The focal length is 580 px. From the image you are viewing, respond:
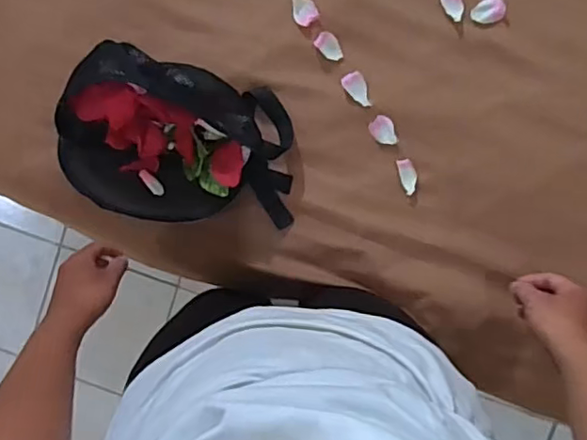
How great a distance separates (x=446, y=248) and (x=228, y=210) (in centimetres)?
28.4

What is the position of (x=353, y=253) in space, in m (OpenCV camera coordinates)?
(0.077, 0.043, 0.782)

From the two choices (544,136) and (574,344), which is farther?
(544,136)

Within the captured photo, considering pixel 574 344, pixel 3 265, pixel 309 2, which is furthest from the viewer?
pixel 3 265

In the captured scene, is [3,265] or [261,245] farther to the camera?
[3,265]

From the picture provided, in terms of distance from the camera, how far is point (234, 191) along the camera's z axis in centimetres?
71.8

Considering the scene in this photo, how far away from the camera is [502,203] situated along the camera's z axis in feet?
2.46

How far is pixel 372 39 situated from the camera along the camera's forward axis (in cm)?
74.0

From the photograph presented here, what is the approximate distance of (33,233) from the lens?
1.40m

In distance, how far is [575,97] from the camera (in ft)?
2.31

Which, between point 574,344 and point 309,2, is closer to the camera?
point 574,344

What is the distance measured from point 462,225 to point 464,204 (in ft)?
0.09

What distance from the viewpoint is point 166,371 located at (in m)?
0.52

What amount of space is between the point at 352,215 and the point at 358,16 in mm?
255

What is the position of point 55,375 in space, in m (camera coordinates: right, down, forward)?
(-0.208, 0.136, 0.508)

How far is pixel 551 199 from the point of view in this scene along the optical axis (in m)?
0.74

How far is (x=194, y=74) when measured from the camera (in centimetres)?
70.2

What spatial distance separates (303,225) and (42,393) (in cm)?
39.2

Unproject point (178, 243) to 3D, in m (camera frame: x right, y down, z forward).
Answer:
(-0.156, 0.032, 0.783)

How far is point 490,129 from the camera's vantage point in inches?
29.30

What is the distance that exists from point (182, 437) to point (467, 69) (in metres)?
0.57

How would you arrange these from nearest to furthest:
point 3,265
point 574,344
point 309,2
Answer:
point 574,344, point 309,2, point 3,265

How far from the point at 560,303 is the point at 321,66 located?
1.261 ft
